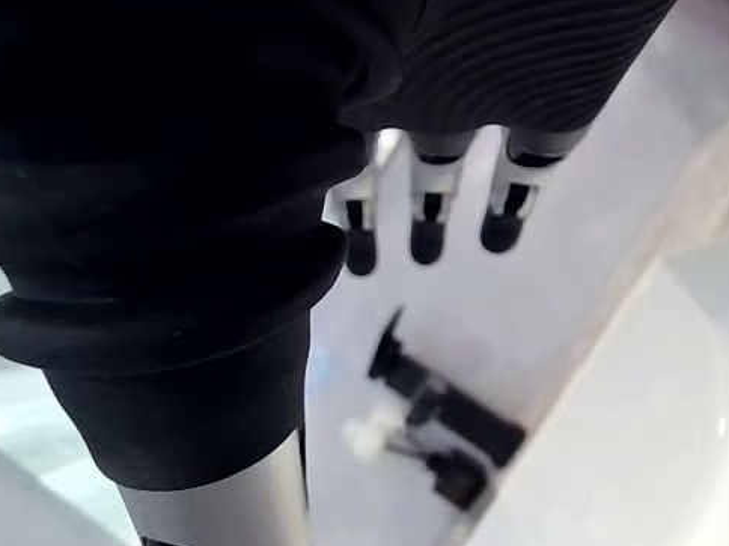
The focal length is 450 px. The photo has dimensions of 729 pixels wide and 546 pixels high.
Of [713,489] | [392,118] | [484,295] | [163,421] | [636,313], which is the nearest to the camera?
[163,421]

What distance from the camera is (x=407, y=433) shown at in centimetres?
49.6

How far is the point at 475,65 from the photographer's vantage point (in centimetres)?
7.2

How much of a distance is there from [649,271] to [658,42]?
312mm

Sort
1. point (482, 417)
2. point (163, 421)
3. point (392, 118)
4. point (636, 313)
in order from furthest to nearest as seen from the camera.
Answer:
point (482, 417) → point (636, 313) → point (392, 118) → point (163, 421)

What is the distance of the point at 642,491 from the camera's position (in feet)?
1.17

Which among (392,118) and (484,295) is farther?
(484,295)

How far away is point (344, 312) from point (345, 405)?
0.11 metres

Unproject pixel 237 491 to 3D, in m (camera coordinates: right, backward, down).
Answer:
(-0.019, -0.070, 0.034)

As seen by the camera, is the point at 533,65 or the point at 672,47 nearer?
the point at 533,65

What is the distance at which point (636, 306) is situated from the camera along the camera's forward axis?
38.1 centimetres

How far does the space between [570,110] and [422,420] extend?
0.38 m

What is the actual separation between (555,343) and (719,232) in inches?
8.75

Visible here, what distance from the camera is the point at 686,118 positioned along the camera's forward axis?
491 millimetres

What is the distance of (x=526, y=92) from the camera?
7.9 cm

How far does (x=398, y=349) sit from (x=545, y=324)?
0.17 metres

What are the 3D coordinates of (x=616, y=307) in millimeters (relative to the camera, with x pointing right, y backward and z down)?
(225, -392, 31)

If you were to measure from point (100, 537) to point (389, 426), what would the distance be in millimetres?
408

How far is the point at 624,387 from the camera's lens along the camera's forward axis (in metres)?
0.38

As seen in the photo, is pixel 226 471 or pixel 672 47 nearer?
pixel 226 471

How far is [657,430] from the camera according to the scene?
0.36 meters

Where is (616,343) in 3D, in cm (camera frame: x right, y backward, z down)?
(22.1, -38.5, 6.2)

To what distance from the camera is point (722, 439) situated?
32.9cm
